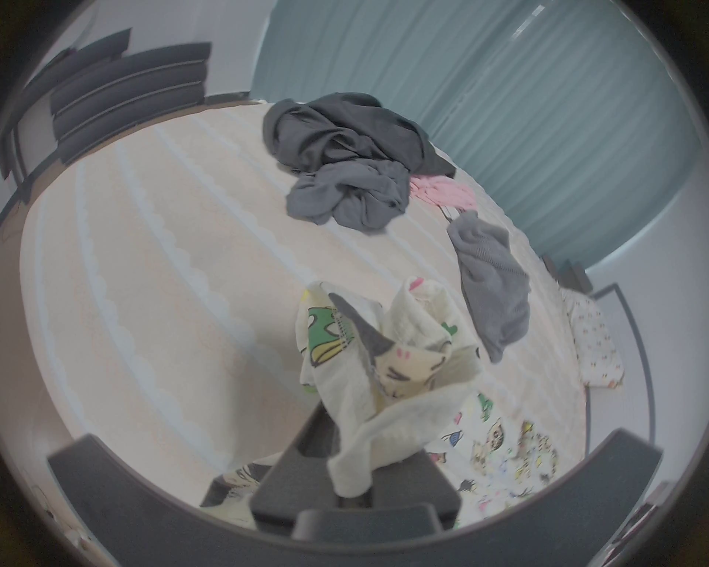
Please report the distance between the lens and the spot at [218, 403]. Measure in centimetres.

Looks like 10.3 centimetres.

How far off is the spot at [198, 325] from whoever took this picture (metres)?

Around 0.119 metres.

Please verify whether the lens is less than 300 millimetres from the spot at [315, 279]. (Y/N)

Y.

